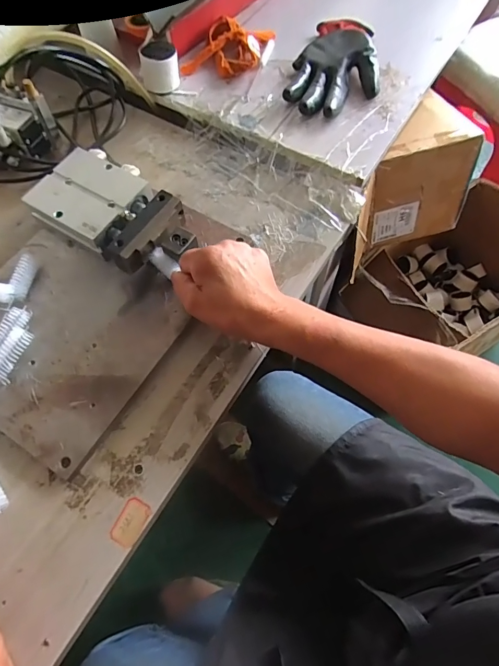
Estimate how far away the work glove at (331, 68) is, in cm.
56.3
